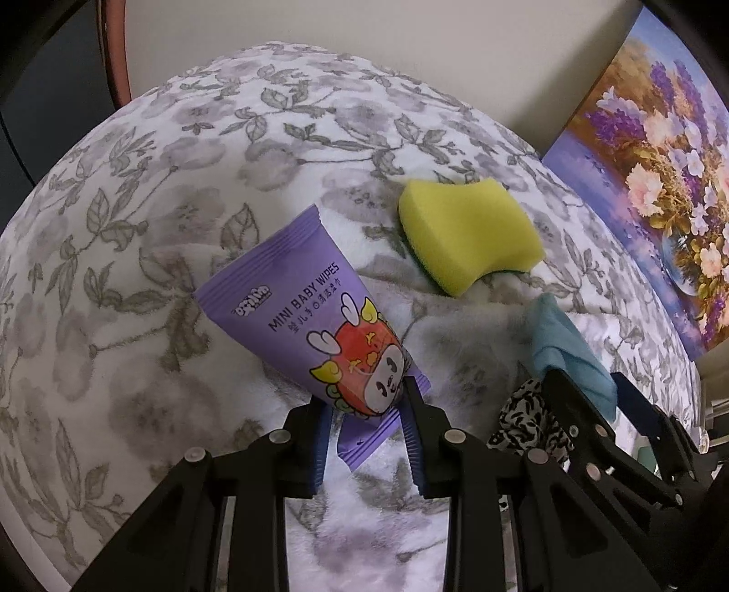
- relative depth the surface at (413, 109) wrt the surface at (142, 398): 5.7 inches
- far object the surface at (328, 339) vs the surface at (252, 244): the surface at (252, 244)
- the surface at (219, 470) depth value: 2.5 inches
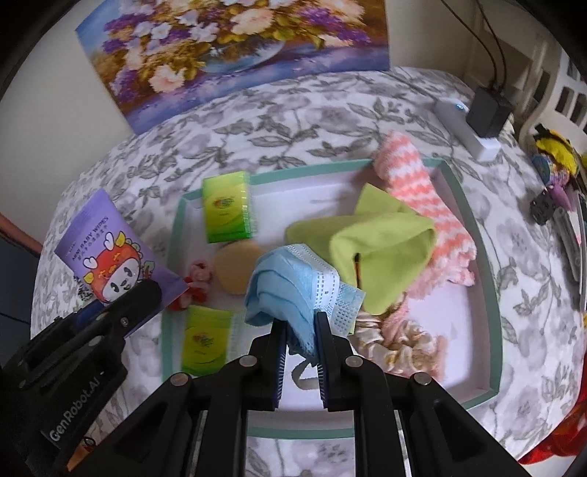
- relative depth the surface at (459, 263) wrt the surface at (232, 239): -2.4 inches
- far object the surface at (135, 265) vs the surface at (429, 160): the surface at (429, 160)
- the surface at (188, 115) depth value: 13.9 inches
